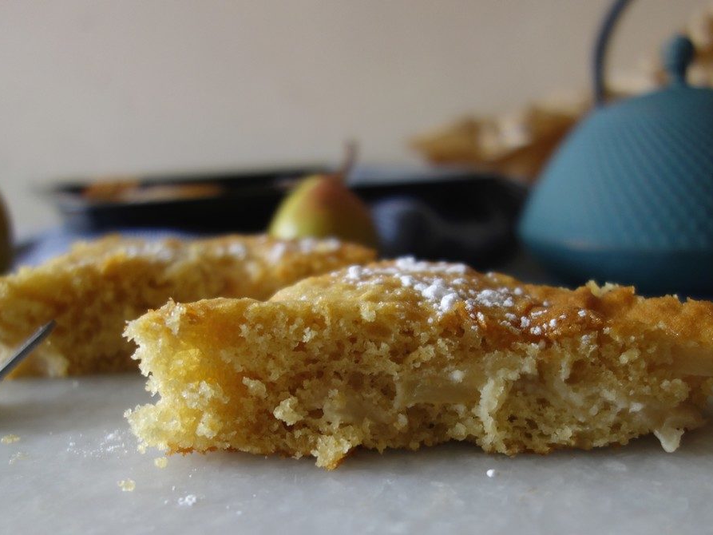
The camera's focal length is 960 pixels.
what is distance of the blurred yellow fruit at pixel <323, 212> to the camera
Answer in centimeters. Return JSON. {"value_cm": 47.4}
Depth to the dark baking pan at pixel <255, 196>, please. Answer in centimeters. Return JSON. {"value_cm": 52.1}
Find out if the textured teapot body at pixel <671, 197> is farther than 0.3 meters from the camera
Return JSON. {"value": true}
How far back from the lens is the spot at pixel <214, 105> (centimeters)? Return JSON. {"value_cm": 69.3}
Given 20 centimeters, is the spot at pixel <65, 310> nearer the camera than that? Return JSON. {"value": false}
